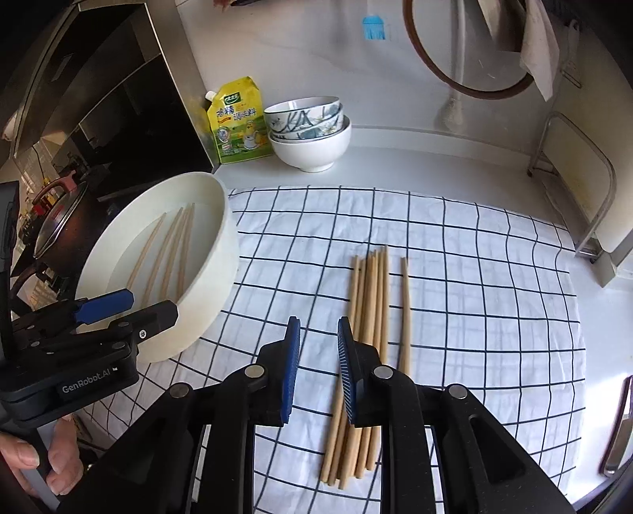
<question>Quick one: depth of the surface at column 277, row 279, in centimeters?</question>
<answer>approximately 27.7 cm</answer>
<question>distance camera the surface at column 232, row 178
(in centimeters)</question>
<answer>approximately 42.9 cm</answer>
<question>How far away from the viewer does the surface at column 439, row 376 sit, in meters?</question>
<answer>approximately 0.191 m</answer>
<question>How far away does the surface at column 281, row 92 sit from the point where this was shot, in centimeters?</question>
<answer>approximately 35.7 cm</answer>
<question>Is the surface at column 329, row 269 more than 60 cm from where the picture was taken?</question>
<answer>no</answer>
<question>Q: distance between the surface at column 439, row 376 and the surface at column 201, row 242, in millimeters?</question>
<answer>approximately 322 mm</answer>
